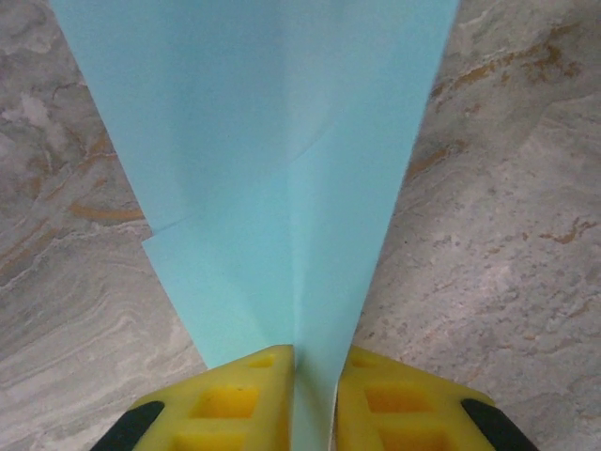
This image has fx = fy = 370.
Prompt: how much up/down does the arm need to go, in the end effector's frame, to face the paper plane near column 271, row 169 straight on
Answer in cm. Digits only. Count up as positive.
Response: 4.3

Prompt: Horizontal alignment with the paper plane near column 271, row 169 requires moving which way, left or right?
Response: left

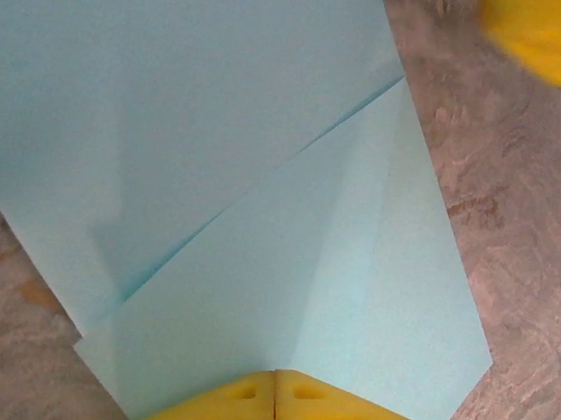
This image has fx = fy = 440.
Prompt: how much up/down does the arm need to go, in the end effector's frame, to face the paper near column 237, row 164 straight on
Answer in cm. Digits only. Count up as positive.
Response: 4.6

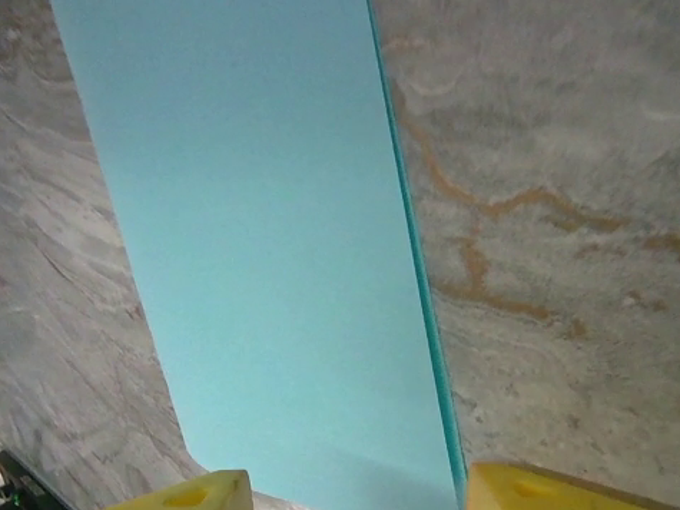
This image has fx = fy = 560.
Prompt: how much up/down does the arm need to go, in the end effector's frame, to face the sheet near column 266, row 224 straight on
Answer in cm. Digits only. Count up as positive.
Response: 3.3

